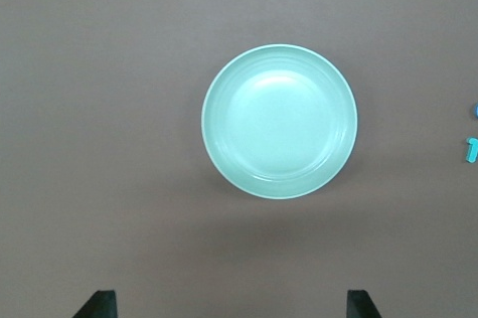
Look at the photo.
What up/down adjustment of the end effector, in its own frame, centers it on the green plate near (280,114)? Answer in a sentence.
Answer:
For the arm to point straight at the green plate near (280,114), its up/down shift in gripper coordinates is 3.1 inches up.
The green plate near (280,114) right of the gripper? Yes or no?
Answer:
yes
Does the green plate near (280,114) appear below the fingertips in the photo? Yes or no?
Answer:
No.
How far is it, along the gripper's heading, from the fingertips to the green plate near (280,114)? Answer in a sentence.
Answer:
Along the tool axis, the green plate near (280,114) sits beyond the tool tip by 14.0 inches.
